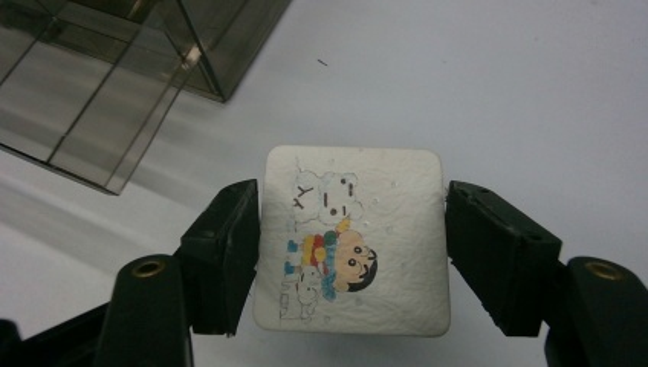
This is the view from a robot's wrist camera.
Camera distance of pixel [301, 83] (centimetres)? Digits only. 18.7
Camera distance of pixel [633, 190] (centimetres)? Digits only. 15.9
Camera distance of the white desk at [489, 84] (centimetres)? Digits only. 18.4
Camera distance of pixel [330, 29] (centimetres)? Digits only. 20.2
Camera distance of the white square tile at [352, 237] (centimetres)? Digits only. 8.7
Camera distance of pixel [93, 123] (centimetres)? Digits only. 11.2
